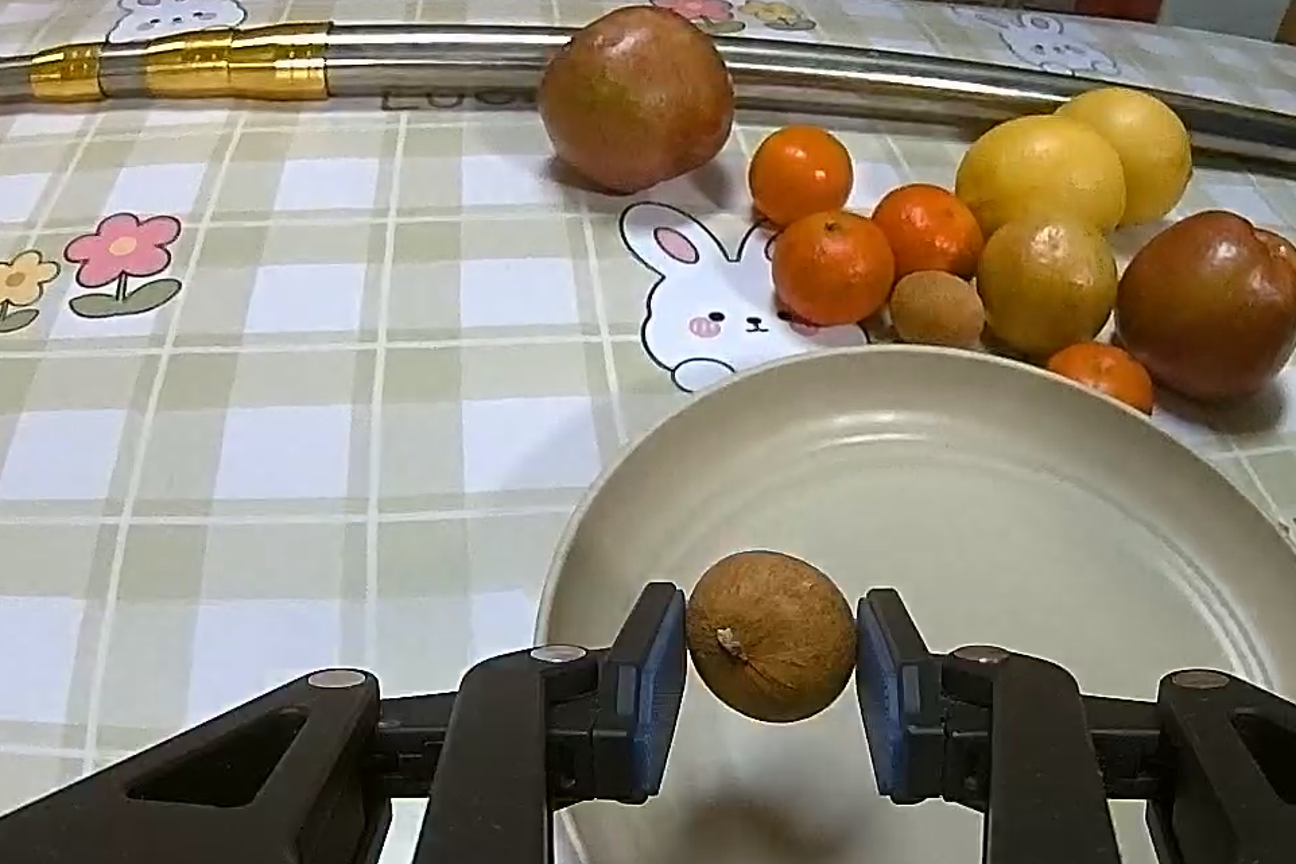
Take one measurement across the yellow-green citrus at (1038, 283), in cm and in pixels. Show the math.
True span ≈ 4.5 cm
Opposite edges: (981, 257), (1110, 316)
Span in the image = √((1110 − 981)² + (316 − 257)²) = 142 px
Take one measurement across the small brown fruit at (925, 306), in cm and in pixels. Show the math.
True span ≈ 3.0 cm
Opposite edges: (887, 303), (984, 313)
Span in the image = √((984 − 887)² + (313 − 303)²) = 98 px
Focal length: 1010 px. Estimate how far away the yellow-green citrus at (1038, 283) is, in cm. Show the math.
Depth = focal length × true span ÷ span in the image = 1010 × 4.5 ÷ 142 = 32.0 cm
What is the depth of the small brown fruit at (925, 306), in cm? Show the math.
Depth = focal length × true span ÷ span in the image = 1010 × 3.0 ÷ 98 = 30.9 cm
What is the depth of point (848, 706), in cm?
21.5
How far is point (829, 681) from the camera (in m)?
0.146
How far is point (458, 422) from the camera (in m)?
0.262
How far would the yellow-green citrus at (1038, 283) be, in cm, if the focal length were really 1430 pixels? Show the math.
Depth = focal length × true span ÷ span in the image = 1430 × 4.5 ÷ 142 = 45.3 cm
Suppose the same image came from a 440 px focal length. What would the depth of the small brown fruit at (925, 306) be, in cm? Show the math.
Depth = focal length × true span ÷ span in the image = 440 × 3.0 ÷ 98 = 13.5 cm
